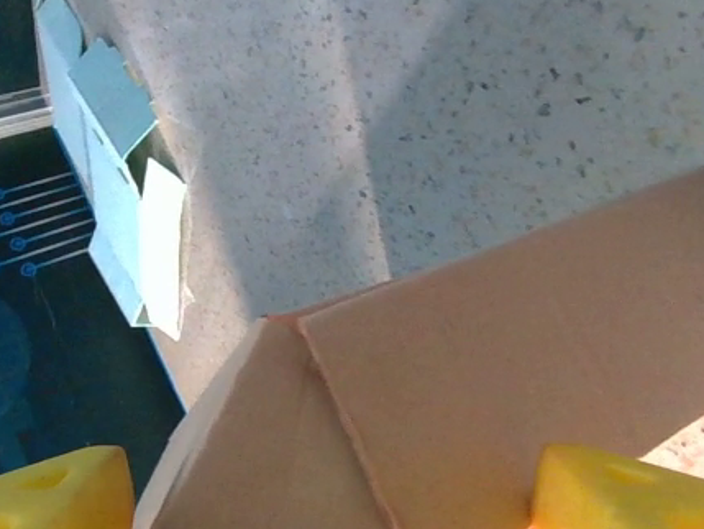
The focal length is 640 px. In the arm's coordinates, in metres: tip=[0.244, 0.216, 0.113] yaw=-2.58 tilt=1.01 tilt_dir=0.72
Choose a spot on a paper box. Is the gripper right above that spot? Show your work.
Paper box: pixel (361, 449)
Where the gripper would land: (332, 482)
Gap right in the image ~ 0.001 m
Gap up in the image ~ 0.005 m
Image right, in the arm's axes = (cos(yaw), sin(yaw)) = (cos(-2.58), sin(-2.58)) = (-0.846, -0.533)
Image up, in the arm's axes = (-sin(yaw), cos(yaw)) = (0.533, -0.846)
Move = gap right * image right + gap up * image up = 0.001 * (-0.846, -0.533) + 0.005 * (0.533, -0.846) = (0.002, -0.005) m
New position = tip + move = (0.244, 0.216) + (0.002, -0.005) = (0.246, 0.211) m
Length of the move = sqrt(0.002**2 + (-0.005)**2) = 0.005 m
Lined up (within 0.02 m)? 0.005 < 0.02, so yes
